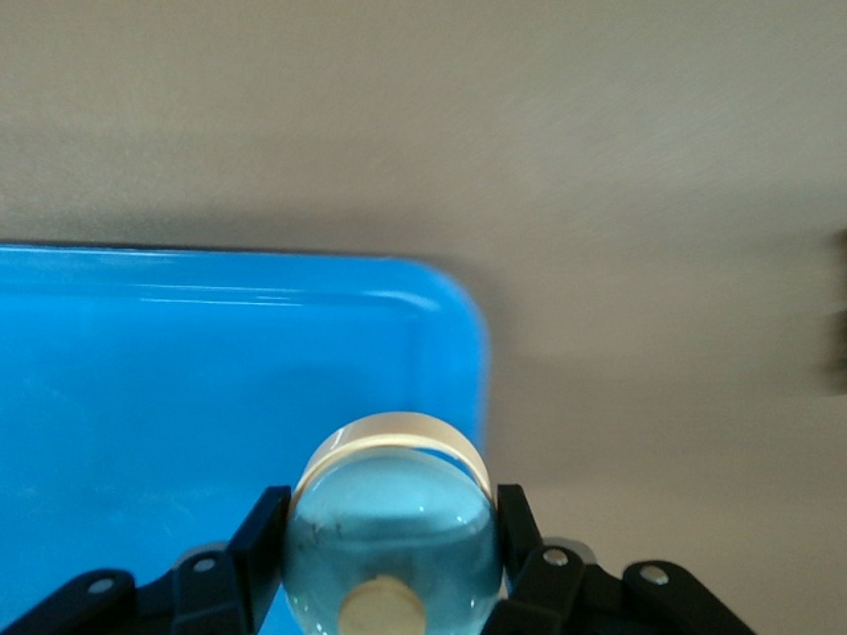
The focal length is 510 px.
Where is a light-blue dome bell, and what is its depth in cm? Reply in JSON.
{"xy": [393, 523], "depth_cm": 12.1}
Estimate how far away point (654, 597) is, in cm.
9.7
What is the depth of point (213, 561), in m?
0.112
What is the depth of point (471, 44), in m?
0.201
